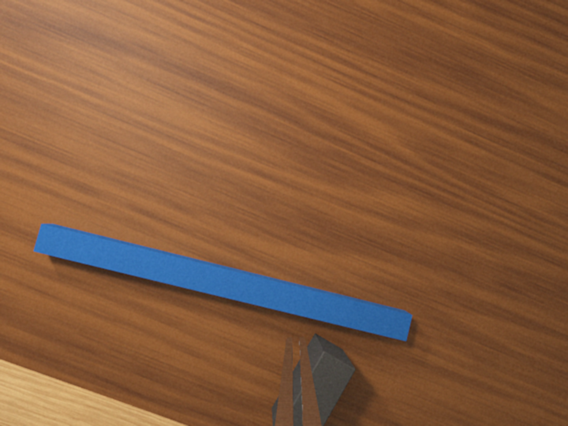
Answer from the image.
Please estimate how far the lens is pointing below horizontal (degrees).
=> 86
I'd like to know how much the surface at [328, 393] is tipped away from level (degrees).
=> 0
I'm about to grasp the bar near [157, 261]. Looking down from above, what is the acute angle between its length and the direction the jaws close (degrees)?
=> 16
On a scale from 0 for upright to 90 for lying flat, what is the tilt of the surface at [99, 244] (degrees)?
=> 90
